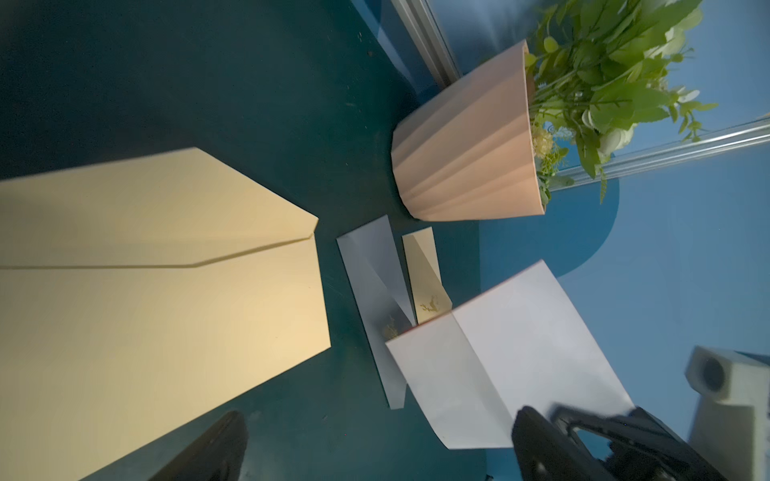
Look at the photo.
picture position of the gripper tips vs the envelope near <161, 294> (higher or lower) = Lower
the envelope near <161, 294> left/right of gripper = Left
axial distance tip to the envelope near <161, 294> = 7 cm
